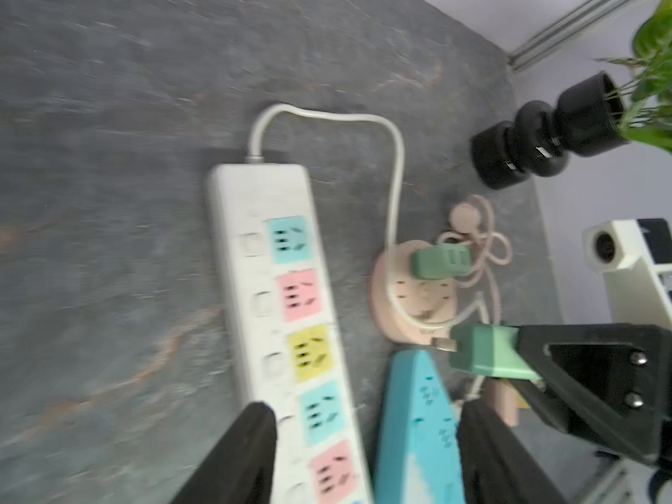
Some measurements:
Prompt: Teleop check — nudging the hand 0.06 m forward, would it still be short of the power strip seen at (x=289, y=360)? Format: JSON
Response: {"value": true}

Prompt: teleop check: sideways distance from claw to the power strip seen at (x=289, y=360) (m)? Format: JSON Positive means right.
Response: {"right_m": -0.052}

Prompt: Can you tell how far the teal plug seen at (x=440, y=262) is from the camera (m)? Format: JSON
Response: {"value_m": 0.339}

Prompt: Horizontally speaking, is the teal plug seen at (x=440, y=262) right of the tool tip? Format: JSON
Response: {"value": true}

